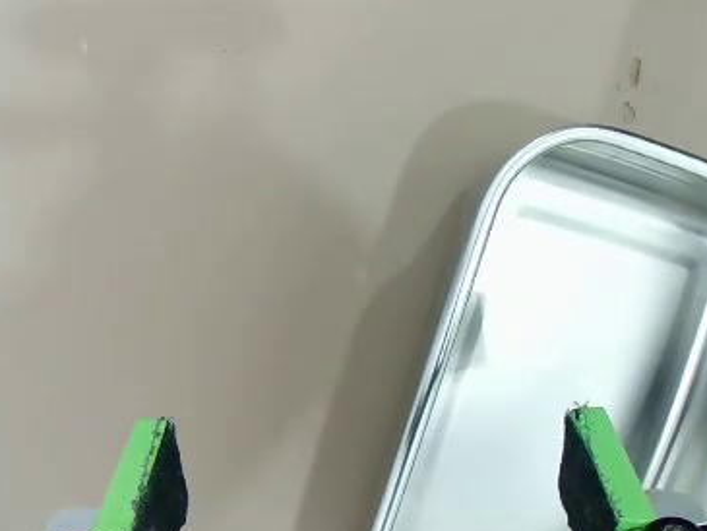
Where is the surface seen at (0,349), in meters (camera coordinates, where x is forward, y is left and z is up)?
(0.218, 0.120, -0.029)

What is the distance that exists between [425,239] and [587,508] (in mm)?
119

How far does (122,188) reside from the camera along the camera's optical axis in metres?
0.21

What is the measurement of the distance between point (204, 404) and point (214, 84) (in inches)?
4.05

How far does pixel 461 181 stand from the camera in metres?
0.22

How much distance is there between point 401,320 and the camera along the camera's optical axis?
228 millimetres

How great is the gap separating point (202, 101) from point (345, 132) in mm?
46

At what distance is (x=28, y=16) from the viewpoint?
20.1 cm

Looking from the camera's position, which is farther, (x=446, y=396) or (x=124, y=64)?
(x=446, y=396)

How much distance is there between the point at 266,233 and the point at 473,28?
9.3cm

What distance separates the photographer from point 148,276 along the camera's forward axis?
0.717ft

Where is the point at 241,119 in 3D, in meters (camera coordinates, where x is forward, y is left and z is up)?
(0.213, 0.035, 0.045)

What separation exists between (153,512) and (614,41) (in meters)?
0.20

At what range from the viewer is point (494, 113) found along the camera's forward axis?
219 mm

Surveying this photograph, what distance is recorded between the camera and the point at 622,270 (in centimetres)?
22.9

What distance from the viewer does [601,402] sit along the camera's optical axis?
236 mm

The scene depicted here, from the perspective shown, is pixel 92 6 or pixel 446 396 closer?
pixel 92 6

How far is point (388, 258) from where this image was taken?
0.22 meters

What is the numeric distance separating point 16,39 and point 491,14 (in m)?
0.15

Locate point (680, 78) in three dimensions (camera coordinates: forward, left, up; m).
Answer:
(0.221, -0.114, 0.065)
